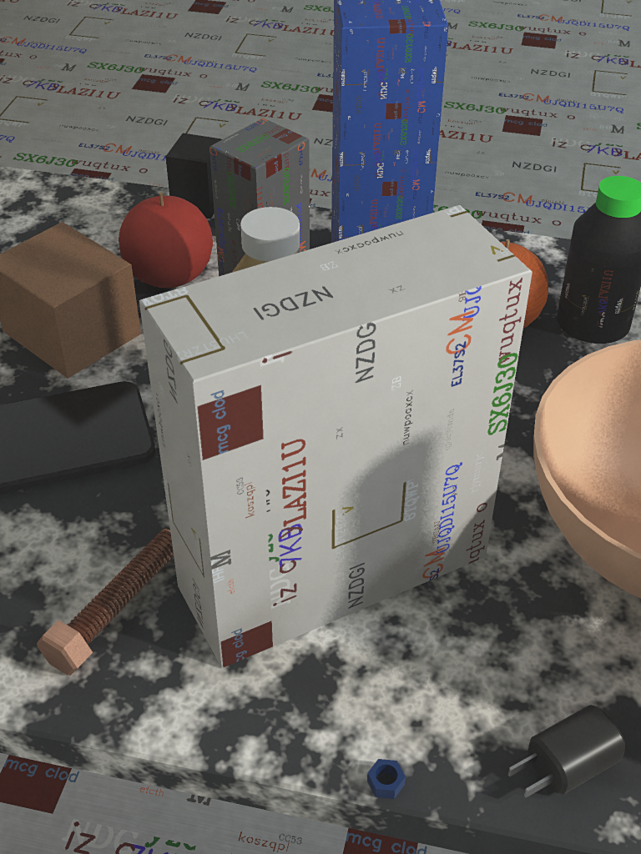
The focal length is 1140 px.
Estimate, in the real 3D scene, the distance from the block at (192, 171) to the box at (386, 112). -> 201mm
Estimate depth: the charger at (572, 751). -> 544mm
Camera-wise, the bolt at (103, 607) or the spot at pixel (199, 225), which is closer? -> the bolt at (103, 607)
